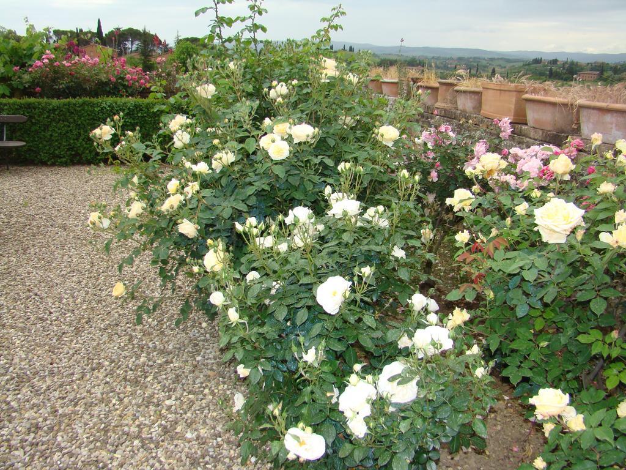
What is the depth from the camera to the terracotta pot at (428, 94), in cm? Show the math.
Opposite edges: (428, 83), (428, 105)
Real size across the view ≈ 27.3 cm
Apparent size = 105 - 83 = 22 px
Focal length ≈ 460 px
Depth = focal length · real size / apparent size = 460 · 27.3 / 22 = 570.8 cm
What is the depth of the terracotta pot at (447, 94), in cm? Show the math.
Opposite edges: (446, 79), (446, 108)
Real size across the view ≈ 32.8 cm
Apparent size = 108 - 79 = 29 px
Depth = focal length · real size / apparent size = 460 · 32.8 / 29 = 520.3 cm
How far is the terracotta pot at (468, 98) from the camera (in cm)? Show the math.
Opposite edges: (468, 87), (468, 113)
Real size across the view ≈ 26.4 cm
Apparent size = 113 - 87 = 26 px
Depth = focal length · real size / apparent size = 460 · 26.4 / 26 = 467.1 cm
